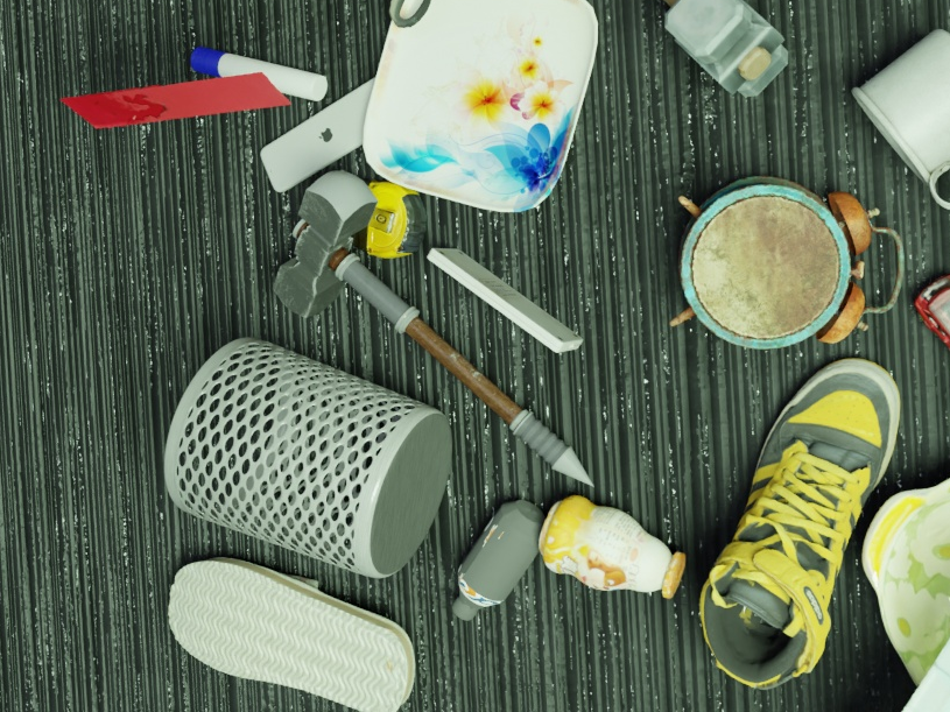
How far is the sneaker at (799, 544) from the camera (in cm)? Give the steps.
Opposite edges: (855, 359), (743, 684)
Physical span across the view ≈ 23.8 cm
Span in pixels = √((855 - 743)² + (684 - 359)²) = 344 px
Focal length ≈ 1070 px
Distance from the camera = focal length · physical span / span in pixels = 1070 · 23.8 / 344 = 74.0 cm
